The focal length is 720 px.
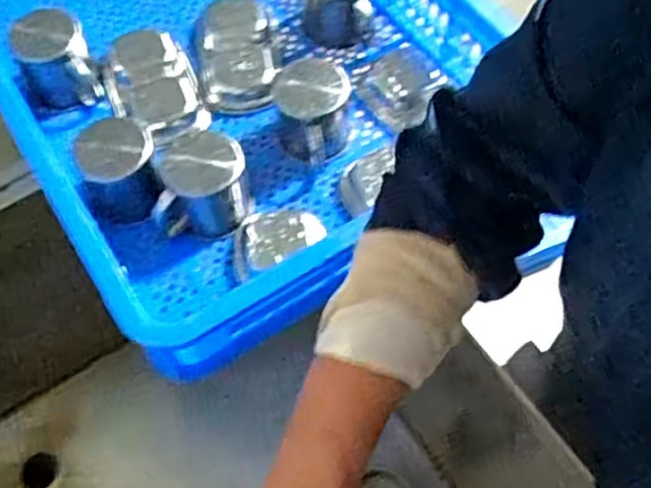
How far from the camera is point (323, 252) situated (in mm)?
529

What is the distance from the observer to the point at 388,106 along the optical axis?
692 millimetres

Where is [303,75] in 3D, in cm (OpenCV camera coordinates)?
(-2.0, -14.8, 62.8)

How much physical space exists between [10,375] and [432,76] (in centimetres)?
65.2

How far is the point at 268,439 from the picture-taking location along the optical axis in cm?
97.2

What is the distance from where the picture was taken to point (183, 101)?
681mm

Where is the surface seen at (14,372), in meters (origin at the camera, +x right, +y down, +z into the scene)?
(-0.400, 0.165, 0.928)

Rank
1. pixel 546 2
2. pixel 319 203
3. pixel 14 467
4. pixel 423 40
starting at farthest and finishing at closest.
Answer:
pixel 14 467, pixel 423 40, pixel 319 203, pixel 546 2

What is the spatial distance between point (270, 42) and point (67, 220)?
0.986ft

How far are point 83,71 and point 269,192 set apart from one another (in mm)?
213

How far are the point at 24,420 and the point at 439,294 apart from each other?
2.434 feet

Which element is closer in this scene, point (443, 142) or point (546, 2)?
point (546, 2)

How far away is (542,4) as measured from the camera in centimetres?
37.1

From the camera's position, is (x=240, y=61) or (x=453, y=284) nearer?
(x=453, y=284)

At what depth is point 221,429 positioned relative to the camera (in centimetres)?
97.4

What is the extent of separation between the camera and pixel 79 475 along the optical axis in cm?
93.2

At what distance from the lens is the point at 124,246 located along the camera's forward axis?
2.066 feet

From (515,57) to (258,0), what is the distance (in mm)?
444

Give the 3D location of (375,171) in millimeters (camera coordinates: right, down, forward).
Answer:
(45, -65, 643)

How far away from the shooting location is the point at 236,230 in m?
0.632

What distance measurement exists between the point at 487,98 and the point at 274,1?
42.9 centimetres

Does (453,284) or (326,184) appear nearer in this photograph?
(453,284)

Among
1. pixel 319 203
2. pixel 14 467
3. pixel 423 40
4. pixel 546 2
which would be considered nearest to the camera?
pixel 546 2
